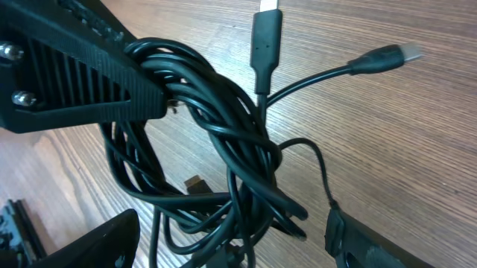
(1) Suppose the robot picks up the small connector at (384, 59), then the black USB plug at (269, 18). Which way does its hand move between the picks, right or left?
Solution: left
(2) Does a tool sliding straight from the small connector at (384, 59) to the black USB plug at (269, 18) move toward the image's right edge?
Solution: no
